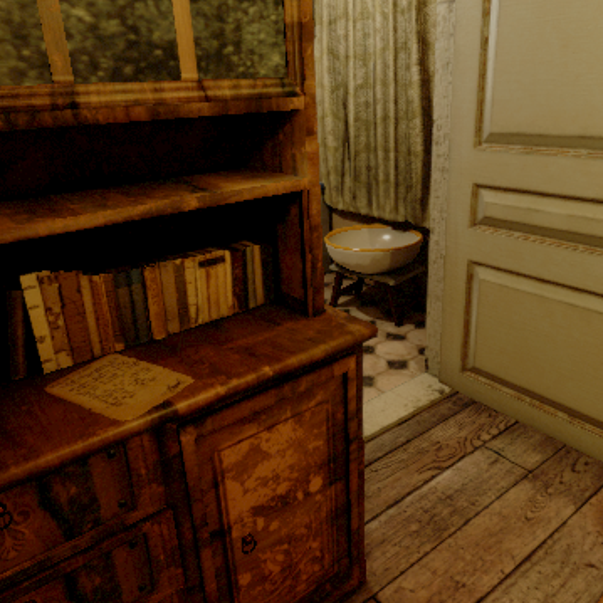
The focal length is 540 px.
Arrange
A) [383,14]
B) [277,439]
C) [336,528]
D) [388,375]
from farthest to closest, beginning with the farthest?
[383,14] → [388,375] → [336,528] → [277,439]

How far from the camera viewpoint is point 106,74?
1.06 meters

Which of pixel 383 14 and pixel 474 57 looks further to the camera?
pixel 383 14

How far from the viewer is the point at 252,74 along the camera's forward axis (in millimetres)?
1238

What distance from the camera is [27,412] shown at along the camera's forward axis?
1.16m

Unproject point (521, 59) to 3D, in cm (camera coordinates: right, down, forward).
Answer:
(87, -96, 209)

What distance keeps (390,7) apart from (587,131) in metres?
2.03

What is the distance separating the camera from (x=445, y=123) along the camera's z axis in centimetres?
249

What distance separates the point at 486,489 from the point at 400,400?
70cm

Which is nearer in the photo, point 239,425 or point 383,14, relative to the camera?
point 239,425

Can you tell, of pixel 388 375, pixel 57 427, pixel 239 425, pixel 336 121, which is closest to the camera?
pixel 57 427

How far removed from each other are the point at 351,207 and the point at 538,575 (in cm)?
300

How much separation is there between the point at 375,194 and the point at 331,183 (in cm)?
51

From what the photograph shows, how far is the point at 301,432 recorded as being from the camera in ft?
4.76

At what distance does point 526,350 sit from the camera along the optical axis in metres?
2.43

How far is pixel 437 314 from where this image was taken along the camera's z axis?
113 inches

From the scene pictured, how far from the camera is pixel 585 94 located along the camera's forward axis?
1.93 m

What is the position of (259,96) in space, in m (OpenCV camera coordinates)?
(-0.10, -0.48, 1.25)

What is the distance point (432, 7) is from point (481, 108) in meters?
1.30

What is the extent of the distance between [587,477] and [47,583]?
205 centimetres

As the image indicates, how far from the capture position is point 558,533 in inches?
77.5

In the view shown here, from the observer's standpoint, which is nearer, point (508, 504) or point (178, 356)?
point (178, 356)

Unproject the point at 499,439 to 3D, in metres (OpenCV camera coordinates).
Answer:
(0.93, 0.64, 2.50)
